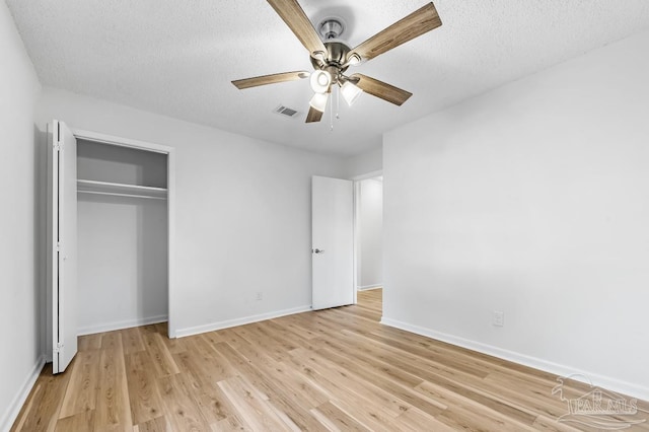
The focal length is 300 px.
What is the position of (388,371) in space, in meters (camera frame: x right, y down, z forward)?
(0.54, 1.30, 2.50)

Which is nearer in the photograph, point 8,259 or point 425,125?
point 8,259

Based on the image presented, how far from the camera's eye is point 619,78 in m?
2.21

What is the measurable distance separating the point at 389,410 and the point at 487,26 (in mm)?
2619

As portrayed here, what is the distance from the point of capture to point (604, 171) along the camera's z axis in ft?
7.38

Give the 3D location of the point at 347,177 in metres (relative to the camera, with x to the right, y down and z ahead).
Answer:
(0.40, -0.67, 5.26)

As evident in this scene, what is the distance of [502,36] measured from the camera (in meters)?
2.11

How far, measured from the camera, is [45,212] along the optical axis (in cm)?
272

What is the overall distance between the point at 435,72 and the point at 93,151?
388 cm

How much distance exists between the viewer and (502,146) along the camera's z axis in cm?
283

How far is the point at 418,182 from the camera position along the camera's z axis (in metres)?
3.57

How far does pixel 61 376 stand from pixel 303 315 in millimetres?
2619

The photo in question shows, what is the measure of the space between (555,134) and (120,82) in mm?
3817

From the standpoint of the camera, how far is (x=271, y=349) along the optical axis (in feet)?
9.90

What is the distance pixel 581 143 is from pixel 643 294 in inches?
45.9

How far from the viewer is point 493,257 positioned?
9.39 feet

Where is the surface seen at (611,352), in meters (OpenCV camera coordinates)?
(2.09, 0.99, 2.18)

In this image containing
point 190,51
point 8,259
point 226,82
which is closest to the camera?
point 8,259

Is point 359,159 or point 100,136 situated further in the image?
point 359,159

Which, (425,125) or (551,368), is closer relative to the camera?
(551,368)

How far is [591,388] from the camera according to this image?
2184 millimetres

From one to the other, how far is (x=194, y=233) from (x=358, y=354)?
232 cm

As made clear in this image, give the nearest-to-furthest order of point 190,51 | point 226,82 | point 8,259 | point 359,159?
point 8,259 < point 190,51 < point 226,82 < point 359,159
